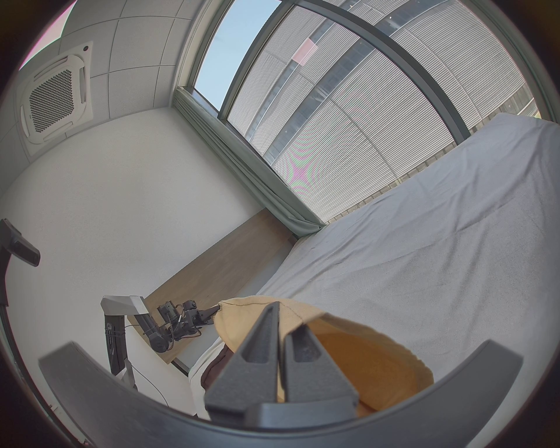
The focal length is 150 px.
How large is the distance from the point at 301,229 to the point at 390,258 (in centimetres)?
94.3

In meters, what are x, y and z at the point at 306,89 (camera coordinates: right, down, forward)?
(0.212, -1.043, 0.908)

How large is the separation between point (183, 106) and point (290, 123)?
4.612ft

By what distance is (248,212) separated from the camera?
1405 millimetres

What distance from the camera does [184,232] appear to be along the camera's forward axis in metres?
1.04

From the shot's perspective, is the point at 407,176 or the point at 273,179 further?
the point at 273,179

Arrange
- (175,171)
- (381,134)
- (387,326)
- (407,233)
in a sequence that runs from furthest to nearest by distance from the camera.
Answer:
(175,171), (381,134), (407,233), (387,326)

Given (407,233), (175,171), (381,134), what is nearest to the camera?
(407,233)

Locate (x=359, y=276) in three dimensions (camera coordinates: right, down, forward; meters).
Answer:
(0.279, 0.179, 0.465)

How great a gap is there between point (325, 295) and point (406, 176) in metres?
1.01

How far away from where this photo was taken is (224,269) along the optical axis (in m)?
1.05

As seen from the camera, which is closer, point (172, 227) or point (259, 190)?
point (172, 227)

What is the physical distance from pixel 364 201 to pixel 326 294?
0.93 metres

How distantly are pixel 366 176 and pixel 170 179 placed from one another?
164.2 cm

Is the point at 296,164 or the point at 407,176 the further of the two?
the point at 296,164

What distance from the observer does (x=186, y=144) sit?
1367mm

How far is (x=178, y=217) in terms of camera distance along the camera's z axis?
1061 mm

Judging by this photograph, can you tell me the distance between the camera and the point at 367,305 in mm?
336

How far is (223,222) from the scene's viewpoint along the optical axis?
1243 millimetres

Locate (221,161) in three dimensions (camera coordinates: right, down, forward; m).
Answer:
(-0.618, -0.679, 1.496)

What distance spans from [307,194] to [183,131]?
160.2 centimetres

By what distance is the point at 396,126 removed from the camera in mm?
725

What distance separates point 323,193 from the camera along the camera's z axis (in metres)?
1.29
